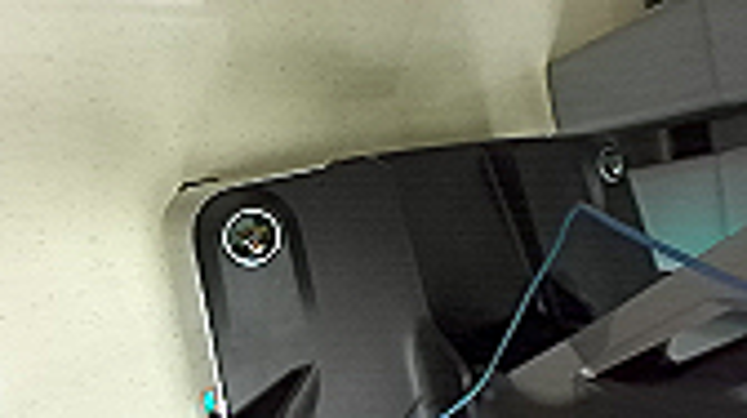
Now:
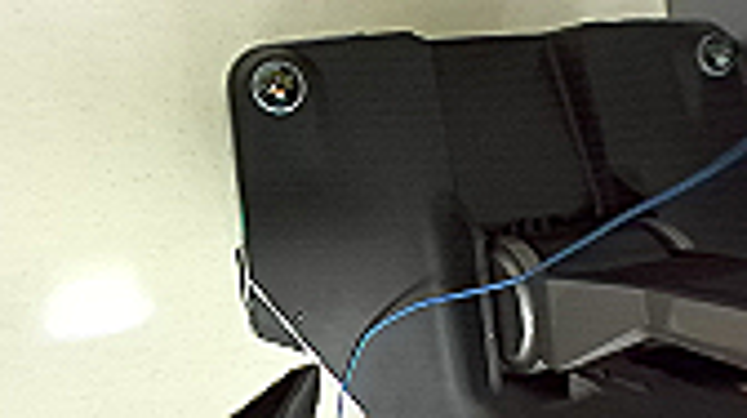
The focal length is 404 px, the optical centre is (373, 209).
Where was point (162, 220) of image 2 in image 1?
[74, 351]
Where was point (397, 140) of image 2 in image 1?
[374, 273]
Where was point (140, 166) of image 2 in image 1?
[40, 291]
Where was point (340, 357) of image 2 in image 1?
out of view
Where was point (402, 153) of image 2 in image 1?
[379, 286]
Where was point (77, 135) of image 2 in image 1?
out of view
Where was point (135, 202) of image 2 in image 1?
[36, 335]
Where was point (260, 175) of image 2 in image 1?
[237, 334]
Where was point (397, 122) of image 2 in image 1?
[372, 255]
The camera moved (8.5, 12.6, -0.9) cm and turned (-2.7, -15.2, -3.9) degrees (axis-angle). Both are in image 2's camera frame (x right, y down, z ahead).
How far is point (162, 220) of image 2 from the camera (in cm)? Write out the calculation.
In image 1: (74, 351)
Lens distortion: small
With the camera's turn undone = (74, 351) rotated by (2.7, 15.2, 3.9) degrees = (211, 298)
Parallax in y = 298 - 220 = 78 px
Pixels from centre = 298 - 209 = 89 px
Depth = (focal length · move down - pixels from centre · move ahead) / parallax = (404 · 12.6 - 89 · (-0.9)) / 78 = (5090.4 - (-80.1)) / 78 = 5170.5 / 78 = 66.3 cm
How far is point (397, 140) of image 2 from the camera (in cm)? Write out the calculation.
In image 1: (374, 273)
Lens distortion: small
With the camera's turn undone = (374, 273) rotated by (2.7, 15.2, 3.9) degrees = (479, 259)
Parallax in y = 259 - 140 = 119 px
Pixels from centre = 259 - 209 = 50 px
Depth = (focal length · move down - pixels from centre · move ahead) / parallax = (404 · 12.6 - 50 · (-0.9)) / 119 = (5090.4 - (-45)) / 119 = 5135.4 / 119 = 43.2 cm
